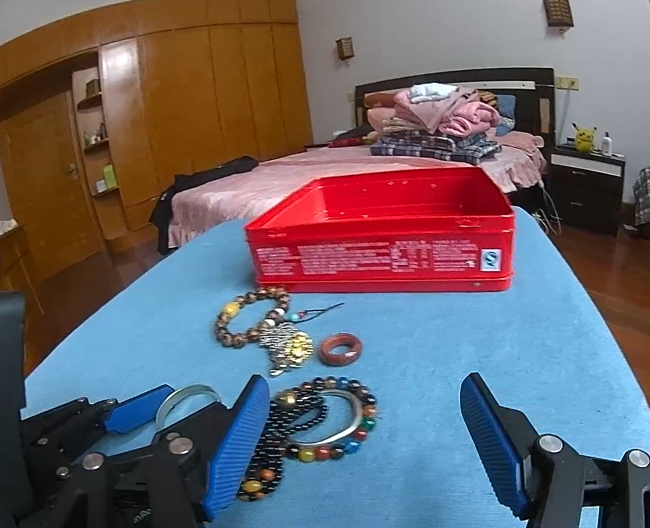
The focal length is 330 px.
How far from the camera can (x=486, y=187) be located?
1.203 ft

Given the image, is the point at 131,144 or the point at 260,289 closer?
the point at 260,289

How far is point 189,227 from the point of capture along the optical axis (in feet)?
5.067

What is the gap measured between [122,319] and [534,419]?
41.0 cm

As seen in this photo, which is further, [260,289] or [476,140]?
[476,140]

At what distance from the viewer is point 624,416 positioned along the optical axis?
11.2cm

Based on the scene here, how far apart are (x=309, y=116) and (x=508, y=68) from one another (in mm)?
2501

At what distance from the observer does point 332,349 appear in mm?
228

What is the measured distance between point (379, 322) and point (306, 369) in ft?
0.229

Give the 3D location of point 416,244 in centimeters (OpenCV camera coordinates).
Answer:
(7.3, -1.6, 26.2)

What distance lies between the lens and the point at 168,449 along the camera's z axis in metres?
0.065

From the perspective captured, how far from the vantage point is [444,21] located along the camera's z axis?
2068 mm

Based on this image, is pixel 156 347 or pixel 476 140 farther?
pixel 476 140

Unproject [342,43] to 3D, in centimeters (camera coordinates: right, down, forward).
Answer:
(10.5, -231.1, 291.0)

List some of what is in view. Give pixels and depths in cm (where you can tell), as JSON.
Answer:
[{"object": "blue table", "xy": [446, 356], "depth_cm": 20.2}, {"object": "bed", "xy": [293, 178]}, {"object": "open red tin box", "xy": [387, 247], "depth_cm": 27.1}]

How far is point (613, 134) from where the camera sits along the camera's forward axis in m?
1.444

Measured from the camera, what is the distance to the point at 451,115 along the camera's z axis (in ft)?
4.155

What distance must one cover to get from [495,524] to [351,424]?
0.091m
